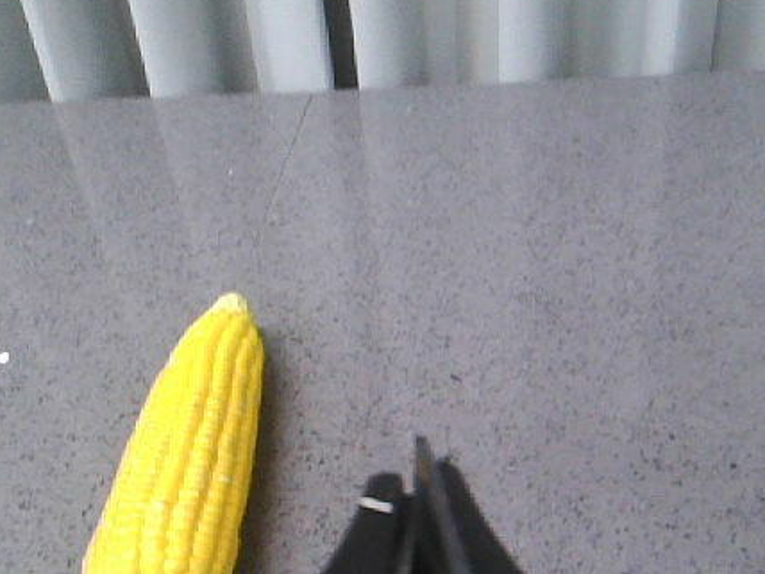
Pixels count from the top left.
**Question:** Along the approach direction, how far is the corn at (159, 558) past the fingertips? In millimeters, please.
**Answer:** 143 millimeters

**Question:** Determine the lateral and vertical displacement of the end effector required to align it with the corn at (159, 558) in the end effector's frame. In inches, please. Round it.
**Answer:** left 3 inches; down 4 inches

